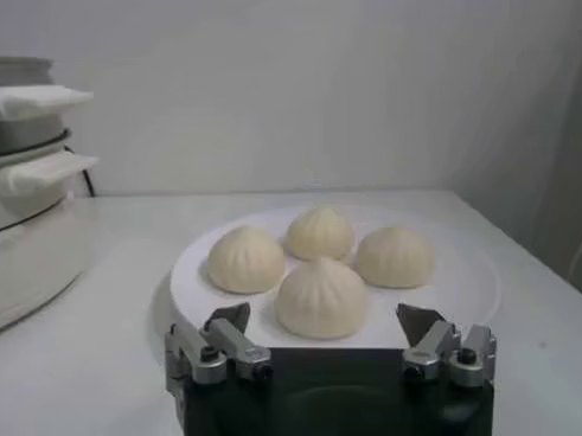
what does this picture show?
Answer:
a robot gripper is in front of a white plate holding four pale steamed buns on a white table, with part of a stacked pot off to the side.
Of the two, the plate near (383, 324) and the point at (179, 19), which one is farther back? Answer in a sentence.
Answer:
My answer is the point at (179, 19).
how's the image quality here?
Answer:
it's a bit soft and grainy, with fairly dim, even lighting.
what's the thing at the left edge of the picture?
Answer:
a stacked pot or steamer with white handles
